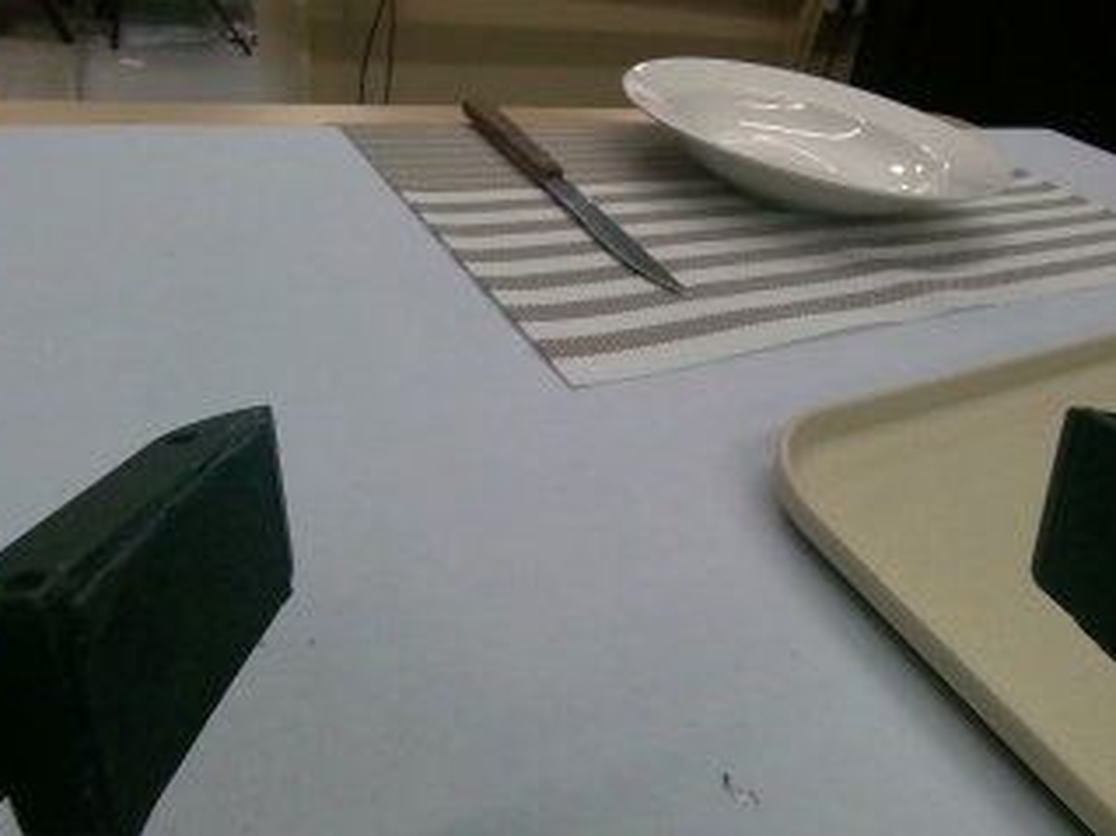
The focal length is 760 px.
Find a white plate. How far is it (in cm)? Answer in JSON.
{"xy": [809, 141], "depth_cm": 47.4}
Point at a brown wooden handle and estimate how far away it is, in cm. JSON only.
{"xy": [495, 127], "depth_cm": 40.4}
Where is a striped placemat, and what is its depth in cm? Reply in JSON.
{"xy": [788, 274], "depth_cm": 33.2}
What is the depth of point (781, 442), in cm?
20.4
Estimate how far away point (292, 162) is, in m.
0.340
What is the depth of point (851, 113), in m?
0.482
